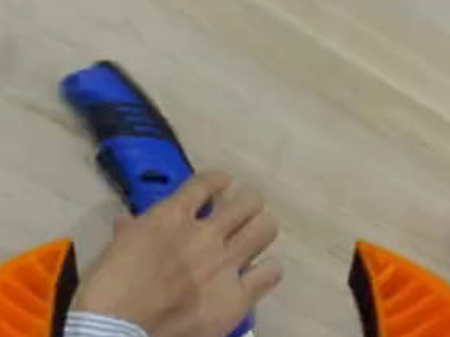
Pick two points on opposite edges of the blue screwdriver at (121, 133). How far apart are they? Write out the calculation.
True span ≈ 4.0 cm
Edges: (98, 149), (156, 110)
Apparent span = √((156 − 98)² + (149 − 110)²) = 70 px
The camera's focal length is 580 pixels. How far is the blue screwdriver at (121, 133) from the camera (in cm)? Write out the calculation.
Depth = focal length × true span ÷ apparent span = 580 × 4.0 ÷ 70 = 33.1 cm
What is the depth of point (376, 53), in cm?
39.0
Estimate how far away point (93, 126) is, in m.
0.331
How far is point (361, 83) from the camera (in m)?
0.393
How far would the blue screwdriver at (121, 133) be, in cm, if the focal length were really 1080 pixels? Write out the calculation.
Depth = focal length × true span ÷ apparent span = 1080 × 4.0 ÷ 70 = 61.7 cm
